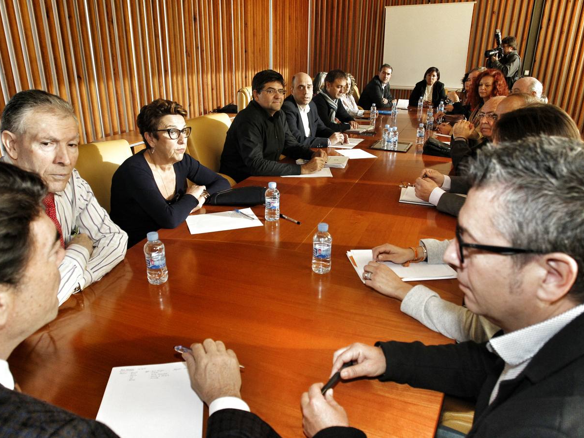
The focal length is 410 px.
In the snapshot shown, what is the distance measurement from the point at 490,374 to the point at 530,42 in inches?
344

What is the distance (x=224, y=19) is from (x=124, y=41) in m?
2.12

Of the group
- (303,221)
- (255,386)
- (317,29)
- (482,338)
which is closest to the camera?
(255,386)

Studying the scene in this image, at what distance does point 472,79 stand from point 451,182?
2688 millimetres

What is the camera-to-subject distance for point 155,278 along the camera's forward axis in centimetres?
141

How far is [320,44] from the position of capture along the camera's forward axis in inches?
356

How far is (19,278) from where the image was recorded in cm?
68

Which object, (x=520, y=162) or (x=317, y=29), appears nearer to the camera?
(x=520, y=162)

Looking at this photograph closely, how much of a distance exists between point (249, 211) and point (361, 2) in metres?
8.14

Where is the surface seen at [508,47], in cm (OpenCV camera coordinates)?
(341, -270, 649)

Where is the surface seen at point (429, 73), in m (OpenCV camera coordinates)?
(2.27, -2.40, 6.77)

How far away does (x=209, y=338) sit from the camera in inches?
43.5

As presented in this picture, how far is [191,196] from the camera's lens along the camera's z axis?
207 centimetres

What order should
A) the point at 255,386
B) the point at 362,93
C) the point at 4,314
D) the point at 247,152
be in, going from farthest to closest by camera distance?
the point at 362,93, the point at 247,152, the point at 255,386, the point at 4,314

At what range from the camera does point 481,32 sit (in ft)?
26.2

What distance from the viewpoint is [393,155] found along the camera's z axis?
342 cm

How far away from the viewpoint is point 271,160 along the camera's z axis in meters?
3.16

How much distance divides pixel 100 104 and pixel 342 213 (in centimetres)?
318

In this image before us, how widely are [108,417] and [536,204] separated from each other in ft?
3.10

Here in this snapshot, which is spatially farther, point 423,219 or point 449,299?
point 423,219

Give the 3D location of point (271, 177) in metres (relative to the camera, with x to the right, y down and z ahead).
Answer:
(-0.14, -0.28, 2.75)

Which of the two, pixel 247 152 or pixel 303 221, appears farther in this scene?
pixel 247 152

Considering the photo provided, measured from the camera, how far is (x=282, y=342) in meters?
1.12
